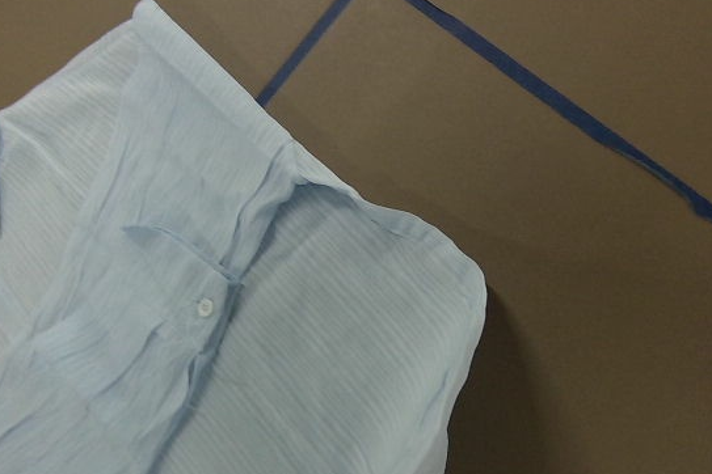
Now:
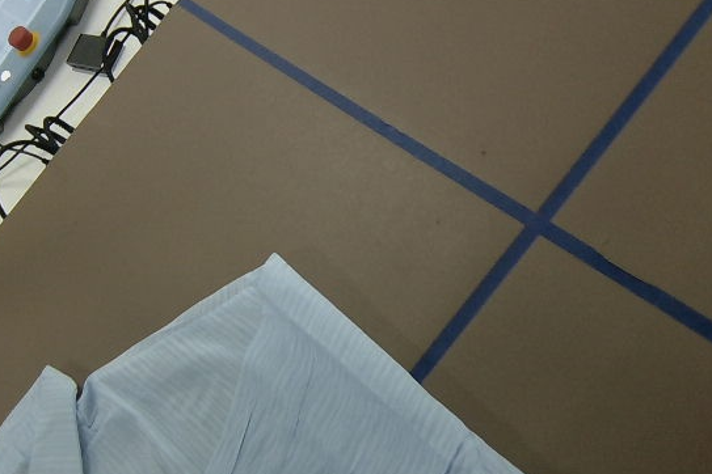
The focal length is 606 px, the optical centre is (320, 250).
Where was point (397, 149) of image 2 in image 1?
out of view
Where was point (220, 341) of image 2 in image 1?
[105, 79]
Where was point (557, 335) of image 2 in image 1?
[373, 62]
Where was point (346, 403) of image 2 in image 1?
[201, 123]
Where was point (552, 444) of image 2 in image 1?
[356, 148]
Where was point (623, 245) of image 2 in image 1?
out of view
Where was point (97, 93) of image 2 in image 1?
out of view
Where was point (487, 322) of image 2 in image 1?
[320, 53]
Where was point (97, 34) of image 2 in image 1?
out of view
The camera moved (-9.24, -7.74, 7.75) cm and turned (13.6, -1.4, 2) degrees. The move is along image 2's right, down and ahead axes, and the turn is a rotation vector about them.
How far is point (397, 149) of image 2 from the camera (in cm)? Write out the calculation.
Same point in image 1: out of view, so can't triangulate
Depth by eye ≈ 42.7 cm
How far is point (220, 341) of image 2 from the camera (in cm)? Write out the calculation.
Same point in image 1: (105, 79)
Lens distortion: small
Corrected for the turn = (105, 79) rotated by (-13.6, 1.4, -2) degrees = (126, 235)
Shift in y = 235 − 341 = -106 px
Pixels from centre = 235 − 250 = -15 px
Depth = (focal length × move down − pixels from centre × move ahead) ÷ shift = (606 × (-7.74) − (-15) × 7.75) ÷ (-106) = (-4690.44 − (-116.25)) ÷ (-106) = -4574.19 ÷ (-106) = 43.2 cm
